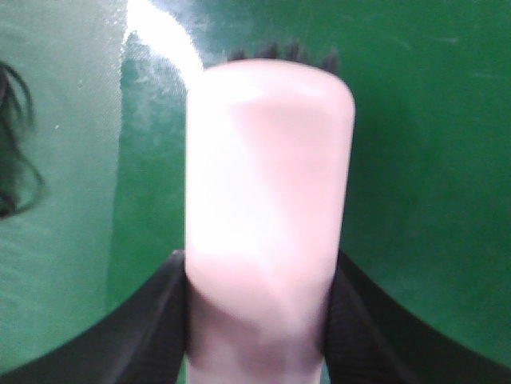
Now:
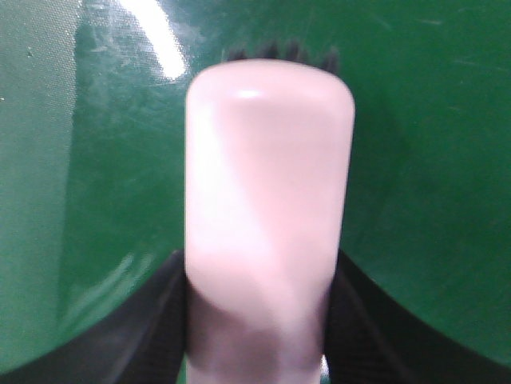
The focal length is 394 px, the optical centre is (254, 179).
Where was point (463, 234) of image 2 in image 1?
[491, 239]
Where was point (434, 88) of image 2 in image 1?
[455, 100]
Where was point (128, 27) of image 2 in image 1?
[167, 59]
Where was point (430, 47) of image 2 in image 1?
[449, 62]
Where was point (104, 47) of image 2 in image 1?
[147, 77]
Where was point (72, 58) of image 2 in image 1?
[118, 88]
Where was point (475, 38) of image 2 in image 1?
[492, 52]
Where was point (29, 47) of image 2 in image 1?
[81, 80]
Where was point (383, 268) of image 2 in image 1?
[413, 274]
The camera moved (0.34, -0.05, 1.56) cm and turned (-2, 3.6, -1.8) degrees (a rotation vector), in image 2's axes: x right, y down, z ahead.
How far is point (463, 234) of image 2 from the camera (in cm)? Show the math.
Match in image 1: (491, 239)
Lens distortion: small
Without the rotation = (491, 239) rotated by (2, -3.6, 1.8) degrees = (456, 230)
Parallax in x = 456 - 463 = -7 px, too small to triangulate
Estimated depth: about 22.1 cm
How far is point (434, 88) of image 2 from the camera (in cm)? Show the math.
Match in image 1: (455, 100)
Lens distortion: small
Without the rotation = (455, 100) rotated by (2, -3.6, 1.8) degrees = (429, 94)
Parallax in y = 94 - 88 = 6 px, too small to triangulate
Estimated depth: about 20.1 cm
